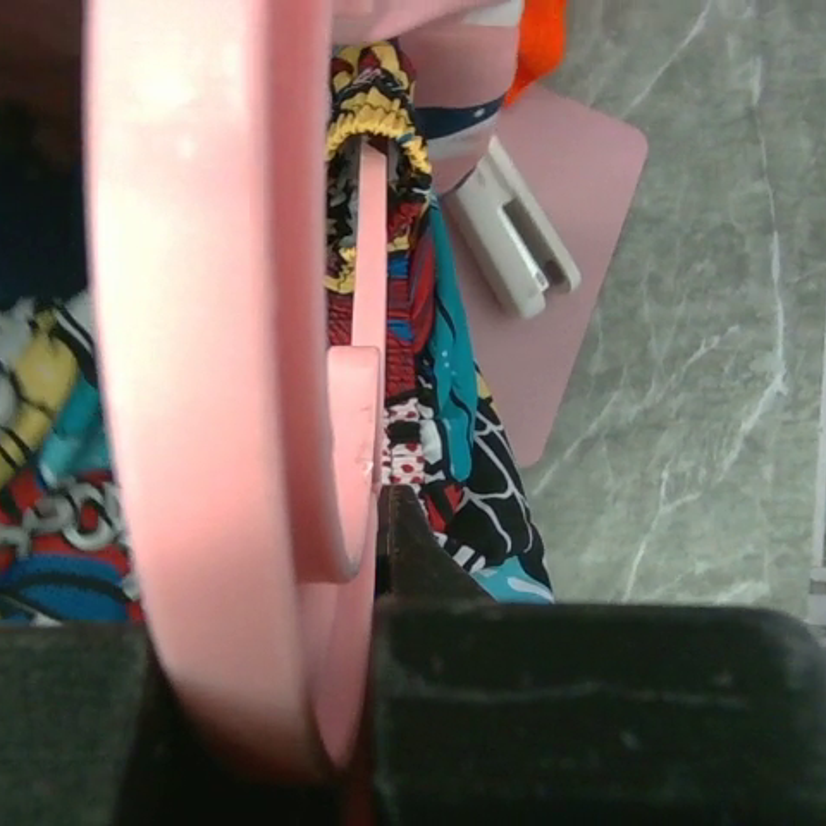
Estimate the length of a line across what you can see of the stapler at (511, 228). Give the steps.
Real span: about 4.5 cm
Endpoints: (471, 254), (541, 210)
Span in the image = sqrt((541 - 471)^2 + (254 - 210)^2) = 83 px
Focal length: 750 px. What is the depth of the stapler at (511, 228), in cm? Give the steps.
Depth = focal length * real span / span in the image = 750 * 4.5 / 83 = 40.7 cm
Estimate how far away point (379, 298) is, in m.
0.160
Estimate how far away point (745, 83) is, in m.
0.468
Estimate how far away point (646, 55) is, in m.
0.457
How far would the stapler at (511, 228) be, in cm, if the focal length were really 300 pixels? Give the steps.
Depth = focal length * real span / span in the image = 300 * 4.5 / 83 = 16.3 cm
